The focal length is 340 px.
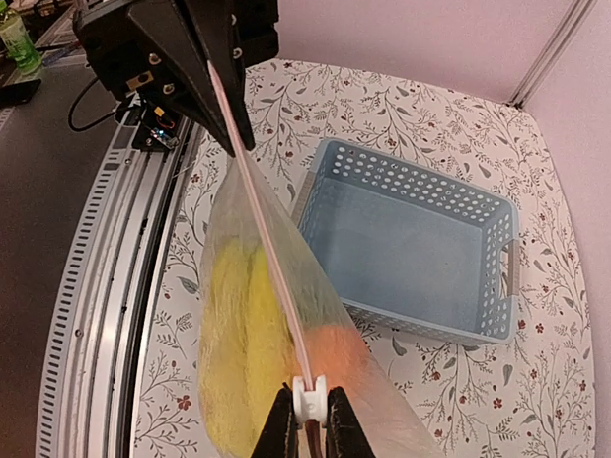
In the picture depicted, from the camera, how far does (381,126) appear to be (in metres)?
0.56

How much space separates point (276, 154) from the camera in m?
0.52

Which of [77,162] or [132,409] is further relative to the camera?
[77,162]

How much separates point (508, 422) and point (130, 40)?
0.56 m

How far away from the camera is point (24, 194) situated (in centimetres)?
43.9

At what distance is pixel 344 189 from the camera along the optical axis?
0.49 metres

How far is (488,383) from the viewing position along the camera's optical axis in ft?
1.26

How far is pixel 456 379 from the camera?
1.266 ft

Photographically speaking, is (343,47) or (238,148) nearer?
(238,148)

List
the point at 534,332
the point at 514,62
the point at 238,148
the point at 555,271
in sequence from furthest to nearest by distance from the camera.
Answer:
the point at 514,62, the point at 555,271, the point at 534,332, the point at 238,148

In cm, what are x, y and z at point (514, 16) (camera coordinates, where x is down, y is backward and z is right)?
(-44.0, -50.5, 43.3)

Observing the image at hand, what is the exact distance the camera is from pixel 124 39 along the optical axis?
120 mm

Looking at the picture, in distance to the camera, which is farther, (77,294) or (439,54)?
(439,54)

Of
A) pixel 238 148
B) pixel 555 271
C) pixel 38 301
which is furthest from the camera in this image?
pixel 555 271

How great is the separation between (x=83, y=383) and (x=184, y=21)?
1.413ft

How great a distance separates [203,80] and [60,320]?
0.43 m

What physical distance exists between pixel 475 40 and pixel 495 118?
17.7cm

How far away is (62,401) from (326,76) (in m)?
0.70

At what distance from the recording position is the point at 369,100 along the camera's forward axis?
0.59 m

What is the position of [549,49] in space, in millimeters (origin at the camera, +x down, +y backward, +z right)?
(-400, -539, 544)

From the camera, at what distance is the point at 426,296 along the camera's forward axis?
43.2cm

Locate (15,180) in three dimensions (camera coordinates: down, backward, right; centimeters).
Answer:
(-8.8, -45.0, -52.9)

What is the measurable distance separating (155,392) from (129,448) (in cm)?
8.6
